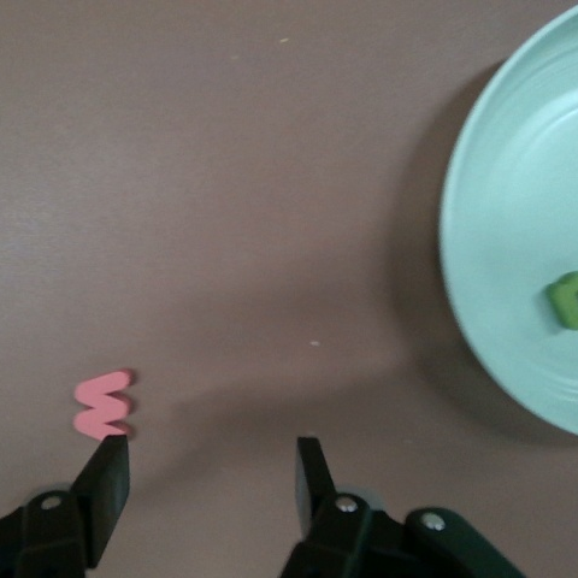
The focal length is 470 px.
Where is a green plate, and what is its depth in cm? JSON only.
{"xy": [535, 213], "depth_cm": 21.4}
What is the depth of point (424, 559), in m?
0.098
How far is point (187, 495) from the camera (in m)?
0.228
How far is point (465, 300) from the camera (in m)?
0.202
